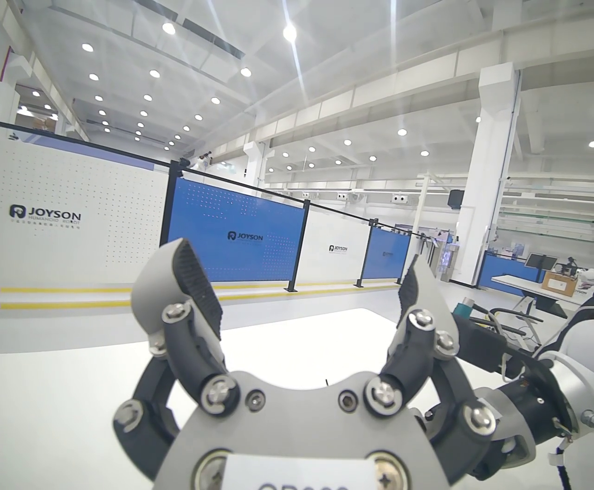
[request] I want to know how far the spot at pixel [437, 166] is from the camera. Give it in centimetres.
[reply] 574.1 cm
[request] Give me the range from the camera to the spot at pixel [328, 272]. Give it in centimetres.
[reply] 323.5 cm
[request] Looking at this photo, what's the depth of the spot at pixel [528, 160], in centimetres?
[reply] 479.7 cm
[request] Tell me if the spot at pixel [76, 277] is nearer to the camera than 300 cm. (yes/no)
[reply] yes
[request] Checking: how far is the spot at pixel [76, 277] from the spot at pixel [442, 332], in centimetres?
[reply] 236.0 cm
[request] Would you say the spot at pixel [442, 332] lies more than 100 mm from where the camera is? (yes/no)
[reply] no
